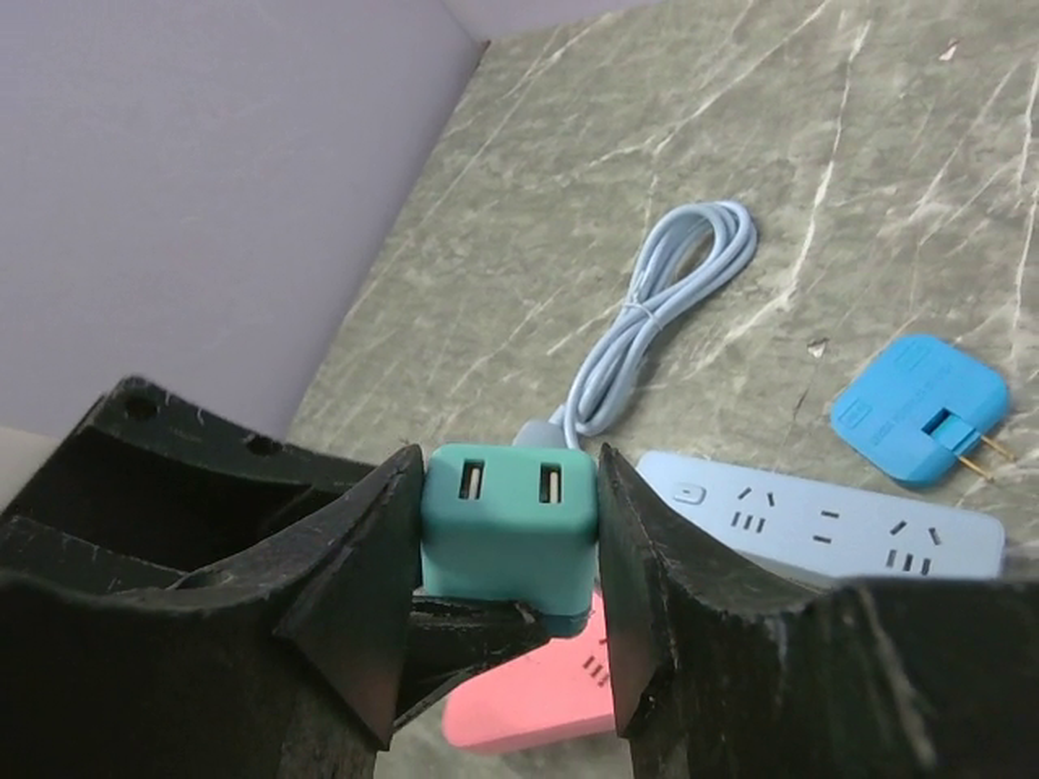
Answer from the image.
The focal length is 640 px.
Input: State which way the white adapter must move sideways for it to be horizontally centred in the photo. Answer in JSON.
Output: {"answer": "left"}
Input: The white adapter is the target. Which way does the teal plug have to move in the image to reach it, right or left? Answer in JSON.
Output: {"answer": "right"}
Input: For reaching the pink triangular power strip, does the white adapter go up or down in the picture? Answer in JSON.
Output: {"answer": "down"}
